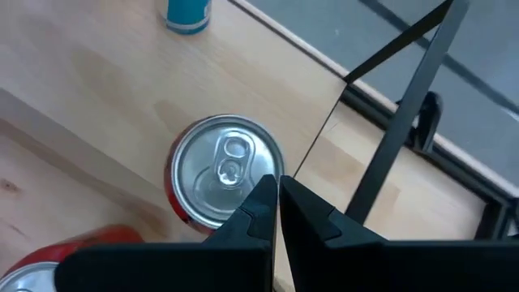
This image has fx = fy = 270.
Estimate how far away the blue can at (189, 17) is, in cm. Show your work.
Actual span ≈ 4.3 cm
Edge pixels: (162, 17), (209, 17)
Apparent span = 209 - 162 = 47 px
Distance from the camera = focal length · actual span / apparent span = 270 · 4.3 / 47 = 24.7 cm
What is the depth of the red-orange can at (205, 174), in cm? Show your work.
Actual span ≈ 5.6 cm
Edge pixels: (171, 203), (263, 127)
Apparent span = √((263 - 171)² + (203 - 127)²) = 119 px
Distance from the camera = focal length · actual span / apparent span = 270 · 5.6 / 119 = 12.7 cm
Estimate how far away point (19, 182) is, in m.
0.253
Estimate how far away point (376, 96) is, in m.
0.319
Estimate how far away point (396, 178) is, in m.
0.324
